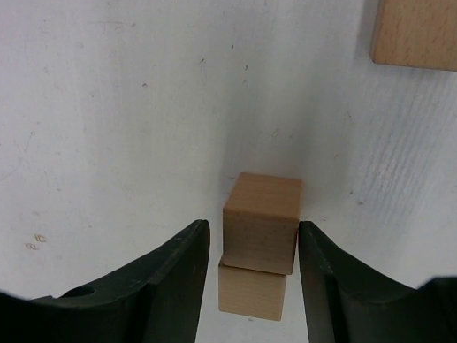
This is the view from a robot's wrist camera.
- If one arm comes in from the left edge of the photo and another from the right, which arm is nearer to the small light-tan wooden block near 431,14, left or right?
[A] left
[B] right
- B
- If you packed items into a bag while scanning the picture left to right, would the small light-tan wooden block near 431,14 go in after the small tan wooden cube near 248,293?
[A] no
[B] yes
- B
